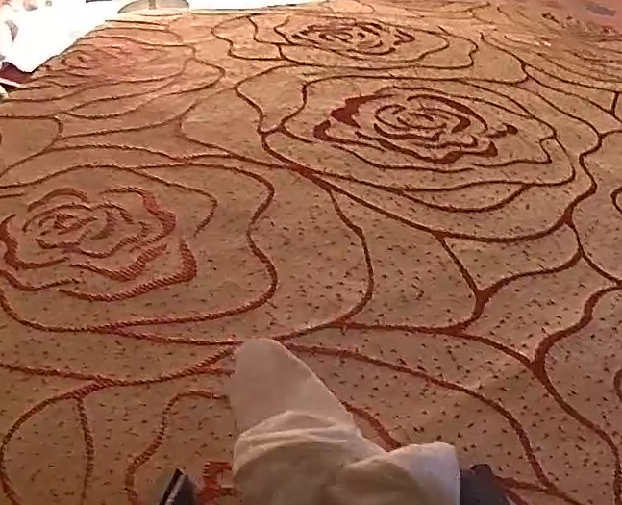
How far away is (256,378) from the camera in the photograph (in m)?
0.131

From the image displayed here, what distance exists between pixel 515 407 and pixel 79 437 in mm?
108

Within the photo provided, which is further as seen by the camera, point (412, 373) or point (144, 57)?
point (144, 57)

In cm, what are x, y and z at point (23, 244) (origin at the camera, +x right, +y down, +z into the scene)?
(-9.8, -0.5, 18.7)

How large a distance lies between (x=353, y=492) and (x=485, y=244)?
0.106 m

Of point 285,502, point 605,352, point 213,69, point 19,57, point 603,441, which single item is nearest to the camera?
point 285,502

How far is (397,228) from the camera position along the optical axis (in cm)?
18.6

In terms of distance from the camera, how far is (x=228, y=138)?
22.8 centimetres

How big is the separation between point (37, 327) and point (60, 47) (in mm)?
769

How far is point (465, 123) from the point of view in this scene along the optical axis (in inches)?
9.30

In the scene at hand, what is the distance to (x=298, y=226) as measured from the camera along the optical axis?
18.8cm

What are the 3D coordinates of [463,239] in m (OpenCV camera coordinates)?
(0.048, -0.005, 0.183)

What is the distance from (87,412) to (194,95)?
163 millimetres

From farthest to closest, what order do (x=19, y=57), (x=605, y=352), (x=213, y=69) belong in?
(x=19, y=57) → (x=213, y=69) → (x=605, y=352)

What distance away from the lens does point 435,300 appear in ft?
0.535

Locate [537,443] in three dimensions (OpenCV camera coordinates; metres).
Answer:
(0.054, 0.044, 0.128)

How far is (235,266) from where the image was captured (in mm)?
175

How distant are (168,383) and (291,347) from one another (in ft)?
0.108

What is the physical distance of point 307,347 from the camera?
0.497 ft

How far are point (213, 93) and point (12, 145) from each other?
0.305 feet

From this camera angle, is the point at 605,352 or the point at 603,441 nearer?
the point at 603,441

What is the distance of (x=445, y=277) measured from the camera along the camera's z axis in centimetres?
17.0

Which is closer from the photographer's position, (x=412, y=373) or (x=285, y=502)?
(x=285, y=502)
